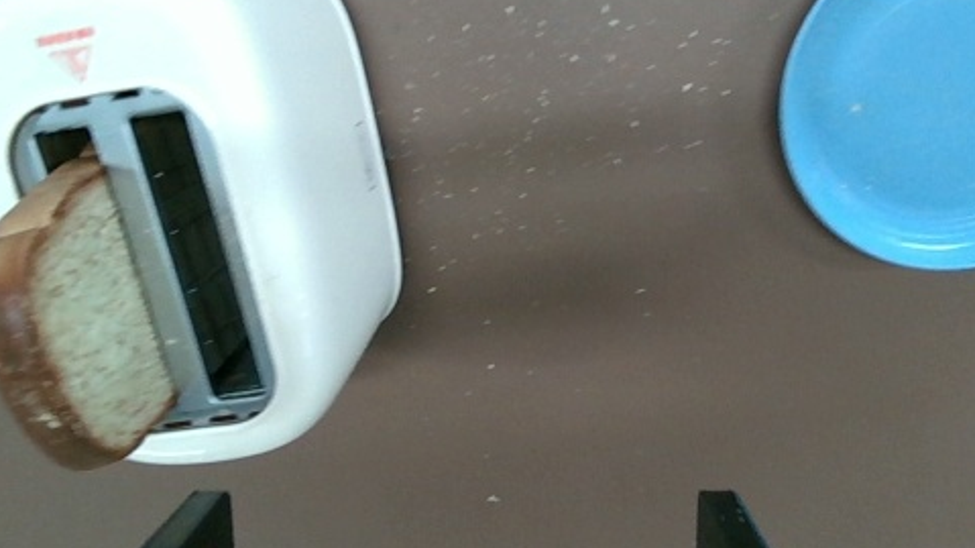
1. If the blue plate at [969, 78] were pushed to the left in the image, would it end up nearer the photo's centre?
Yes
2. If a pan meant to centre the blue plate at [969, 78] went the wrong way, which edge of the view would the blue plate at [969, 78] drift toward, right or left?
Right
